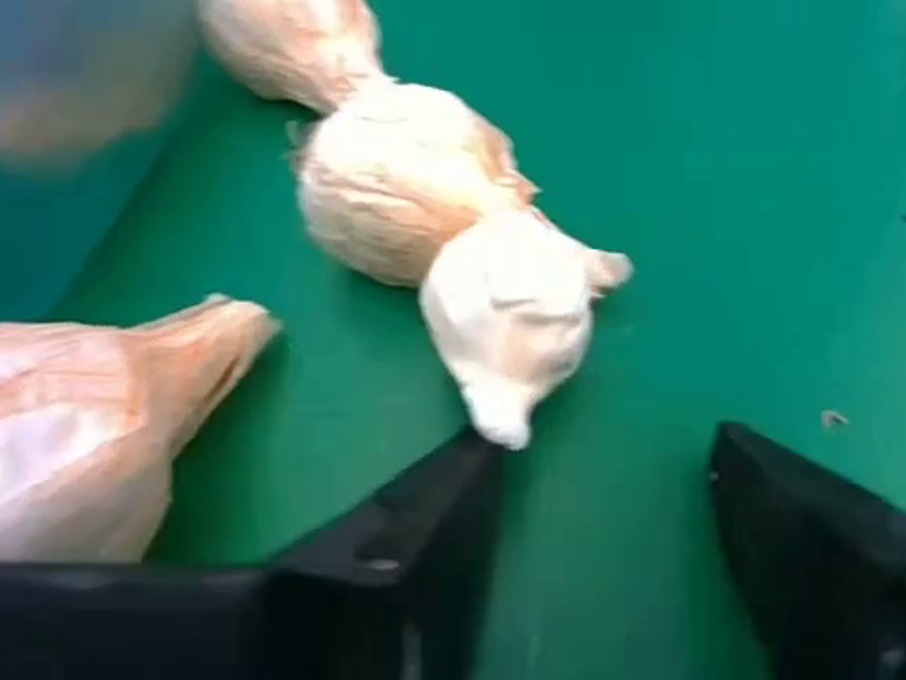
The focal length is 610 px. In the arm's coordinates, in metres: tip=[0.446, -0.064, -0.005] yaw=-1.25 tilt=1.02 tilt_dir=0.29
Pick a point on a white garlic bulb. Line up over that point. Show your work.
White garlic bulb: pixel (297, 46)
Going straight down, the gripper lands at: (593, 466)
Error right in the picture ≈ -0.073 m
Error up in the picture ≈ 0.102 m
Picture right, in the arm's axes = (cos(yaw), sin(yaw)) = (cos(-1.25), sin(-1.25)) = (0.315, -0.949)
Picture up, in the arm's axes = (-sin(yaw), cos(yaw)) = (0.949, 0.315)
Move = error right * picture right + error up * picture up = -0.073 * (0.315, -0.949) + 0.102 * (0.949, 0.315) = (0.074, 0.101) m
Target = tip + move = (0.446, -0.064) + (0.074, 0.101) = (0.520, 0.037) m
Length of the move = sqrt(0.074^2 + 0.101^2) = 0.125 m
Lined up to begin with (within 0.02 m)? 0.125 >= 0.02, so no
